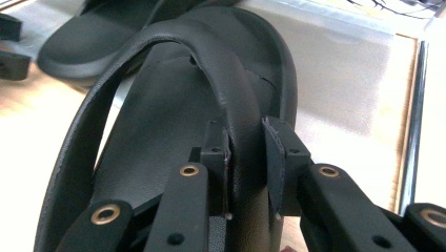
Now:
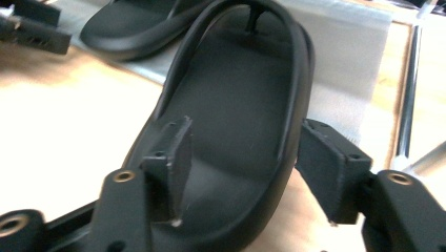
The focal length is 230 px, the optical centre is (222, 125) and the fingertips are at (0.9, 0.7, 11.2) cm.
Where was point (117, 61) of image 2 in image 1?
[81, 86]
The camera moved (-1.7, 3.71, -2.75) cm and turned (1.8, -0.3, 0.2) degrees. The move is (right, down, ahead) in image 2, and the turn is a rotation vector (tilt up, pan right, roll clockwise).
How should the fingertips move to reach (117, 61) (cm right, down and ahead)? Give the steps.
In image 1: (81, 86)
Lens distortion: small
With the camera's turn undone = (81, 86) rotated by (-1.8, 0.3, -0.2) degrees = (83, 94)
Parallax in x = 83 − 117 = -34 px
Pixels from centre = 83 − 222 = -139 px
Depth = (focal length × move right − pixels from centre × move ahead) ÷ parallax = (230 × (-1.7) − (-139) × (-2.75)) ÷ (-34) = (-391 − 382.25) ÷ (-34) = -773.25 ÷ (-34) = 22.7 cm
Right of the camera ≈ -10.5 cm
Down from the camera ≈ -6.4 cm
Offset = (right, down, depth) − fingertips = (-10.5, -6.4, 22.7) − (0.9, 0.7, 11.2) = (-11.4, -7.1, 11.5) cm
Would the fingertips close on that exact spot? no
